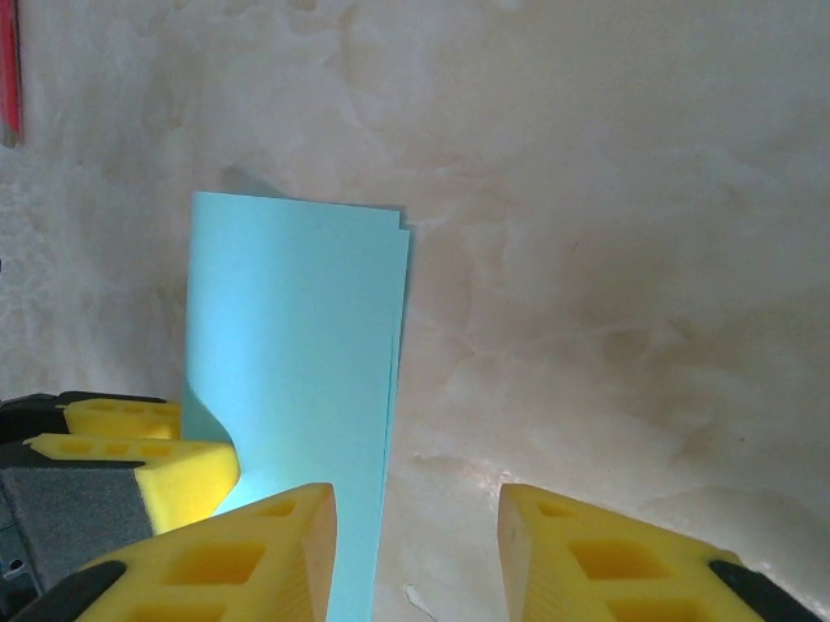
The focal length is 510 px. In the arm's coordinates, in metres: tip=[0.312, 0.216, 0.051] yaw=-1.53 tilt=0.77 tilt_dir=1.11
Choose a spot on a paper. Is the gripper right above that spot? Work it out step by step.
Paper: at (295, 288)
Spot straight below the gripper: (523, 448)
Error right in the image: about -0.082 m
Error up in the image: about 0.036 m
Image right, in the arm's axes = (cos(yaw), sin(yaw)) = (cos(-1.53), sin(-1.53)) = (0.041, -0.999)
Image up, in the arm's axes = (-sin(yaw), cos(yaw)) = (0.999, 0.041)
Move = error right * image right + error up * image up = -0.082 * (0.041, -0.999) + 0.036 * (0.999, 0.041) = (0.033, 0.083) m
Target = tip + move = (0.312, 0.216) + (0.033, 0.083) = (0.345, 0.299) m
Length of the move = sqrt(0.033^2 + 0.083^2) = 0.089 m
Lined up (within 0.02 m)? 0.089 >= 0.02, so no
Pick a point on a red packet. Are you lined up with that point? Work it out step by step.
Red packet: at (13, 139)
Spot straight below the gripper: (523, 448)
Error right in the image: about -0.369 m
Error up in the image: about 0.125 m
Image right, in the arm's axes = (cos(yaw), sin(yaw)) = (cos(-1.53), sin(-1.53)) = (0.041, -0.999)
Image up, in the arm's axes = (-sin(yaw), cos(yaw)) = (0.999, 0.041)
Move = error right * image right + error up * image up = -0.369 * (0.041, -0.999) + 0.125 * (0.999, 0.041) = (0.110, 0.374) m
Target = tip + move = (0.312, 0.216) + (0.110, 0.374) = (0.422, 0.590) m
Length of the move = sqrt(0.110^2 + 0.374^2) = 0.390 m
Lined up (within 0.02 m)? 0.390 >= 0.02, so no
